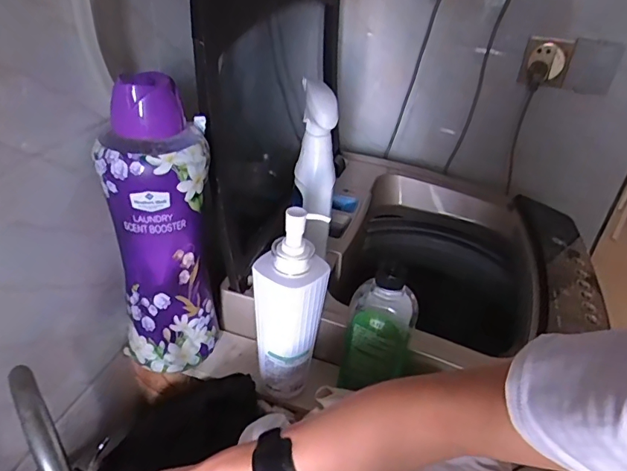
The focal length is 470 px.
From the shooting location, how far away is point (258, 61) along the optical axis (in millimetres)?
1037

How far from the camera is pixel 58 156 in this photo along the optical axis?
17.66 inches

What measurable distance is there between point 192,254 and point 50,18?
0.845ft

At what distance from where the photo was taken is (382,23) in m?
1.028

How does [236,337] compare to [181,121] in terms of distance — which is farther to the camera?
[236,337]

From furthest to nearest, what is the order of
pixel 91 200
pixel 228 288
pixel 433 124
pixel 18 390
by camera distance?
pixel 433 124, pixel 228 288, pixel 91 200, pixel 18 390

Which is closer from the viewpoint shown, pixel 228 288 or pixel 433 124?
pixel 228 288

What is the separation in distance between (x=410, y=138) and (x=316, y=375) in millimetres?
787

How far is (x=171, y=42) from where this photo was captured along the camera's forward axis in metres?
0.575

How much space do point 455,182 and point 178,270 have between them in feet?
2.330

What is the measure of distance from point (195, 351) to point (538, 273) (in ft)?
1.790

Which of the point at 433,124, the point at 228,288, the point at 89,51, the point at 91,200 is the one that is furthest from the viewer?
the point at 433,124

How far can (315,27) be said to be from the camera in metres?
0.908

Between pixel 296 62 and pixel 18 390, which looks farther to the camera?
pixel 296 62

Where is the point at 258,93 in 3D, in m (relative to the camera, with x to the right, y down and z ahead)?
(-0.130, -0.333, 1.106)

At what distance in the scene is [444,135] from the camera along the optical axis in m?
1.249

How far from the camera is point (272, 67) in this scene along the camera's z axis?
3.455 feet

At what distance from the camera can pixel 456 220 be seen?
1024 millimetres

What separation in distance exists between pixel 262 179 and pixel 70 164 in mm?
569

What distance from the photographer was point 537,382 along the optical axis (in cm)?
27.6

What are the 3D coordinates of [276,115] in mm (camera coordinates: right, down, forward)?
(-91, -296, 1162)

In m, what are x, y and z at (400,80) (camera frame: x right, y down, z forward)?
(0.226, -0.399, 1.218)

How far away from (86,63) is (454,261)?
0.852 meters
